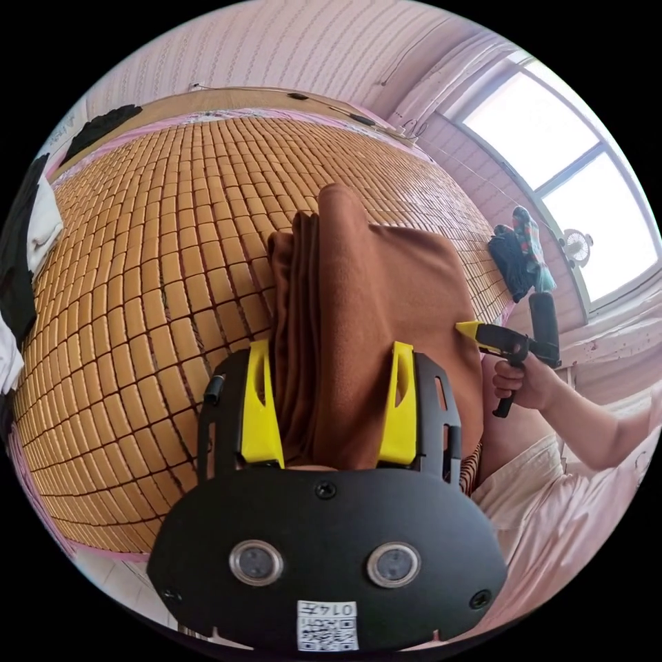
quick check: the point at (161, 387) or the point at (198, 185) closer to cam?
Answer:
the point at (161, 387)
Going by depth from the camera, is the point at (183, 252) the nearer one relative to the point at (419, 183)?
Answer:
yes
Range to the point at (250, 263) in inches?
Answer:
approximately 7.5in
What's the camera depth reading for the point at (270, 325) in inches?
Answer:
approximately 7.1in
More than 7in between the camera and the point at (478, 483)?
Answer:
yes
